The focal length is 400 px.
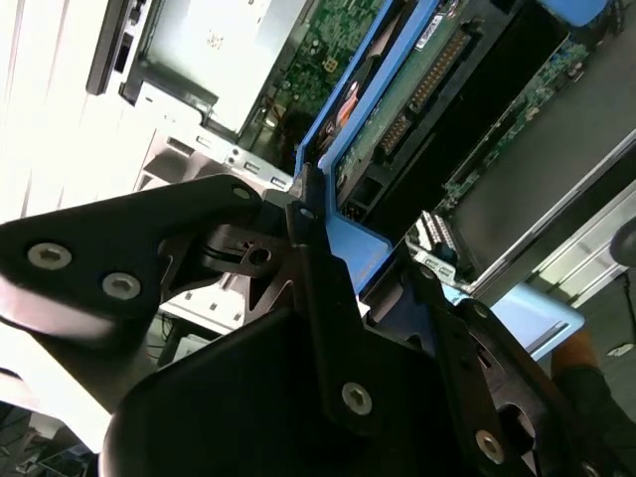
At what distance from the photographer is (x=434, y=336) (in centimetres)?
9.5

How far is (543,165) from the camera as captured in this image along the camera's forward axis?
13.77 inches

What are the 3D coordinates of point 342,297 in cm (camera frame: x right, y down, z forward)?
(0.6, 1.4, 8.9)

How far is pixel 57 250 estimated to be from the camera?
0.231ft

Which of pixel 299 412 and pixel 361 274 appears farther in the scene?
pixel 361 274

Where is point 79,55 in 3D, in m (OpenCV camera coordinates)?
(-0.249, -0.188, 0.407)

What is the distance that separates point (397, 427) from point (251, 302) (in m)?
0.053

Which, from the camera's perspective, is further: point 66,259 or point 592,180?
point 592,180

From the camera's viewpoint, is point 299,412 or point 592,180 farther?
point 592,180

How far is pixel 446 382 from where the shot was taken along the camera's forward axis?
82mm

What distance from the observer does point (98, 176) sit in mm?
481

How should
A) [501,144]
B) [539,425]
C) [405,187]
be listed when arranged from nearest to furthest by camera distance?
1. [539,425]
2. [405,187]
3. [501,144]

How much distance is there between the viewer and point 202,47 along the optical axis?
255mm

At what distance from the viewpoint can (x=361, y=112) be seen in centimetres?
15.7

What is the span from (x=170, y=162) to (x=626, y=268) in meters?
0.611

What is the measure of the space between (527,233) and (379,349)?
27.4 cm

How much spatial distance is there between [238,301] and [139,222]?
513 millimetres

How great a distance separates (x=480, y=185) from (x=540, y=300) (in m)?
0.203

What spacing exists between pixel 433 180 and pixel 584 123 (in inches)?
10.96

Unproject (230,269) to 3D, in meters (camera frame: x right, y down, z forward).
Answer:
(-0.024, 0.010, 0.109)

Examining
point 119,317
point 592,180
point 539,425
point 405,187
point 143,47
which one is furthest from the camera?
point 592,180

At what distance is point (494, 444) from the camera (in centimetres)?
7.3

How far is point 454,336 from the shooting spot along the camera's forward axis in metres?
0.097
